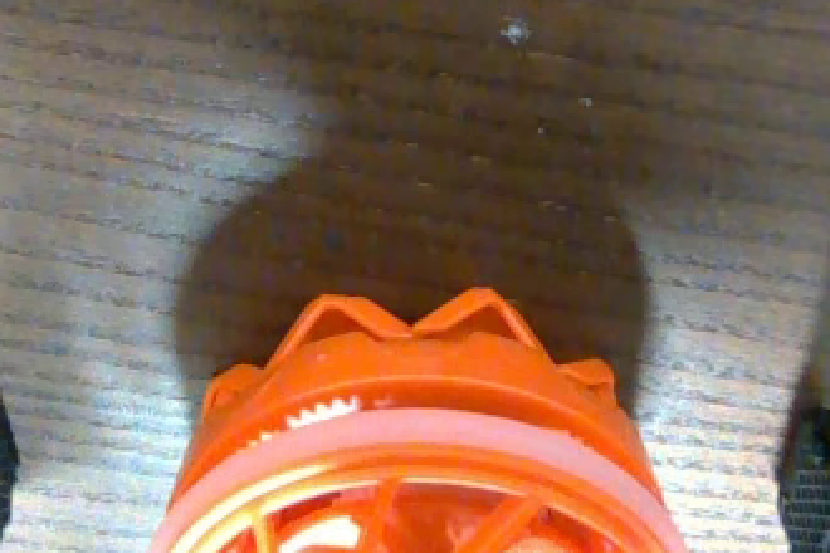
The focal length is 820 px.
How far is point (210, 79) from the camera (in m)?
0.08
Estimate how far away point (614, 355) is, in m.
0.09
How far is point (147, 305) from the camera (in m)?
0.09
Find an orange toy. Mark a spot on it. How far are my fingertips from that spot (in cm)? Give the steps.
Where the fingertips would meet: at (374, 454), depth ≈ 9.5 cm
Orange toy: at (418, 481), depth ≈ 6.9 cm
Ahead = object depth - fingertip depth = 6.9 - 9.5 = -2.6 cm
Right of the fingertips ≈ 0.4 cm
Down from the fingertips ≈ -0.7 cm
Total distance = √(ahead² + right² + down²) = √((-2.6)² + 0.4² + (-0.7)²) = 2.7 cm
